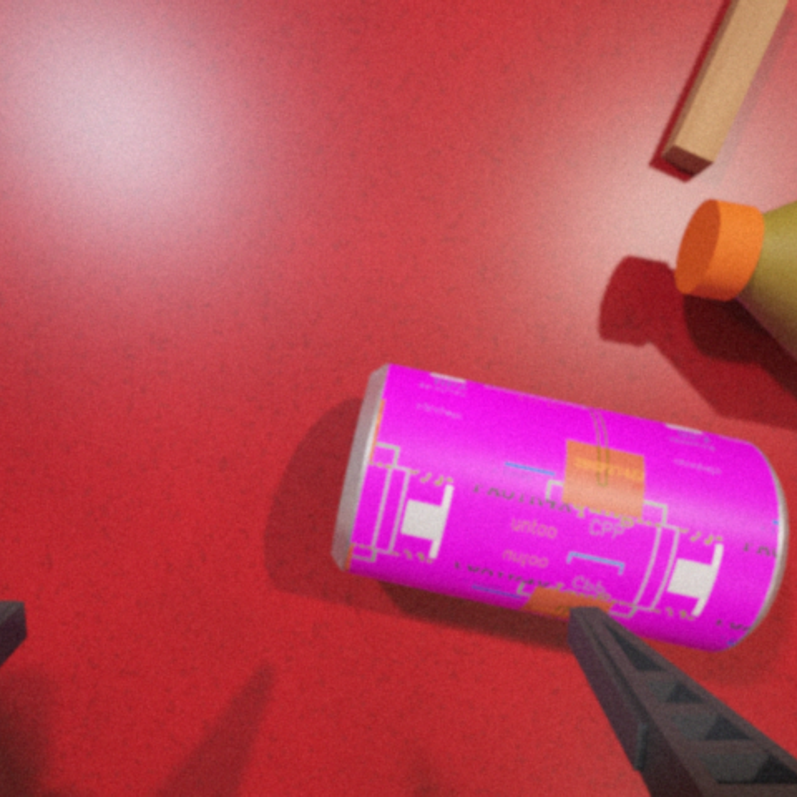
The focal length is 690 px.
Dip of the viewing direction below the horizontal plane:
88°
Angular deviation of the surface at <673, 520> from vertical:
80°
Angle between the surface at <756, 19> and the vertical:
90°
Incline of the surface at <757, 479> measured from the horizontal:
41°
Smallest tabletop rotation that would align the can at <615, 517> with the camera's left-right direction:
12°
